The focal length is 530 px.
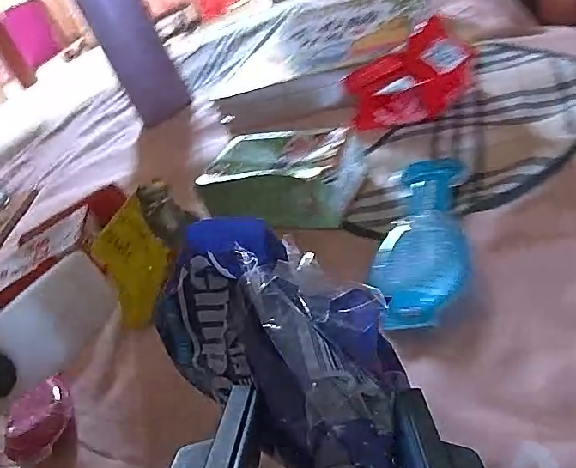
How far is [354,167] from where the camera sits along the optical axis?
0.904ft

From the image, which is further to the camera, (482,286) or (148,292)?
(148,292)

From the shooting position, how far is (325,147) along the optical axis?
0.886 ft

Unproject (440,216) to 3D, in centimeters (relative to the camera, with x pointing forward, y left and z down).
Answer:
(22.2, -6.6, -0.8)

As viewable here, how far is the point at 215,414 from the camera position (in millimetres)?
199

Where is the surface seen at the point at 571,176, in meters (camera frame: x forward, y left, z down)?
(0.213, -0.127, -0.027)

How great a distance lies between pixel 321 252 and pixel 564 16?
151.8cm

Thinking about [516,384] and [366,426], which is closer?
[366,426]

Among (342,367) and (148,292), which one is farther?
(148,292)

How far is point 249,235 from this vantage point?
0.134 m

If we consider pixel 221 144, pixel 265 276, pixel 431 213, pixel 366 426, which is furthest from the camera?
pixel 221 144

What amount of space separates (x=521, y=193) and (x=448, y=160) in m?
0.047

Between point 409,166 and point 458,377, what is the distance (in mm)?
133

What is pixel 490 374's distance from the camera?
161 millimetres

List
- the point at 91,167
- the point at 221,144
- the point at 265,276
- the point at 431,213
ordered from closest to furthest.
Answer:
the point at 265,276
the point at 431,213
the point at 221,144
the point at 91,167

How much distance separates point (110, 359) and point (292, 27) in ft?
1.149

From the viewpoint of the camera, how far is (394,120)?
0.308 metres

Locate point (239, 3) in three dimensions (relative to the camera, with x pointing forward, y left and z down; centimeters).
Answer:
(334.7, 34.6, -156.6)

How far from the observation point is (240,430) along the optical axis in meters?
0.093

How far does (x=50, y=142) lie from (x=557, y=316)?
68.2 centimetres

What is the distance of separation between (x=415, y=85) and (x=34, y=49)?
11.368 feet

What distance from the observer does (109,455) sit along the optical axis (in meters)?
0.204

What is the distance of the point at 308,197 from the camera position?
0.262 meters
